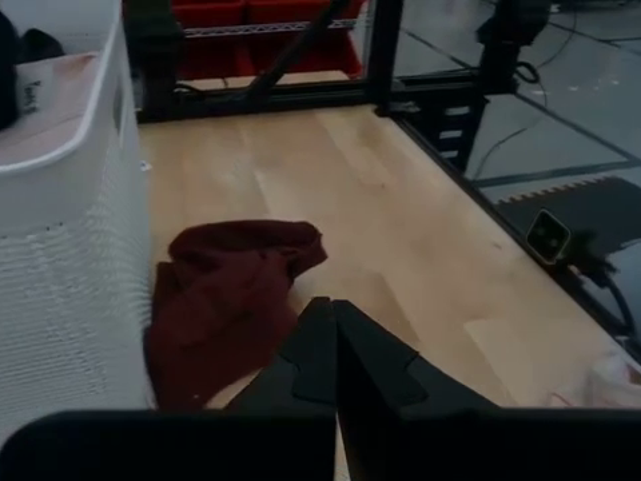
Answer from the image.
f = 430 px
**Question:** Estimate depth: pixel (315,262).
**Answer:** Maybe 38.1 centimetres.

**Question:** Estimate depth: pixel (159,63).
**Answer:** Maybe 61.7 centimetres.

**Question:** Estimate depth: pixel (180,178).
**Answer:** Maybe 54.5 centimetres.

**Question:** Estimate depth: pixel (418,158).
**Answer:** Maybe 62.5 centimetres.

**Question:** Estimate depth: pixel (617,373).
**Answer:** Maybe 31.3 centimetres.

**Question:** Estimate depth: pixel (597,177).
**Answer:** Maybe 241.8 centimetres.

